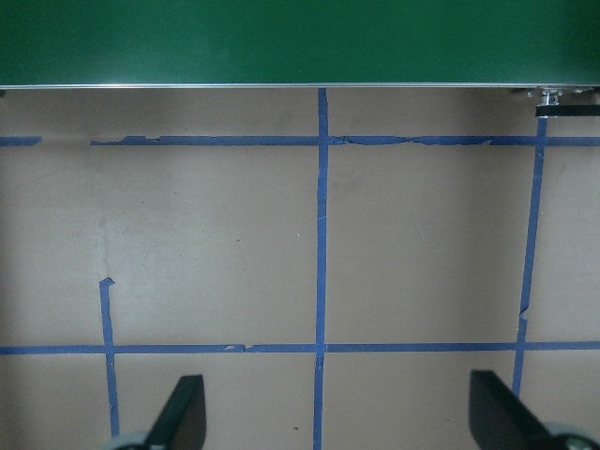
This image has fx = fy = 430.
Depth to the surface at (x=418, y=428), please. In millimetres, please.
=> approximately 536 mm
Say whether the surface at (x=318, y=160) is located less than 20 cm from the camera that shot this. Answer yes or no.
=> no
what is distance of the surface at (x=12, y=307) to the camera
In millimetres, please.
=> approximately 499 mm
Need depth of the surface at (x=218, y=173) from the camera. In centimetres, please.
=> approximately 48 cm
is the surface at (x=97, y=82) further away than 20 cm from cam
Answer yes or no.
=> yes
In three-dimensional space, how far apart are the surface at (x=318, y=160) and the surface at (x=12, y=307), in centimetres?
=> approximately 39 cm
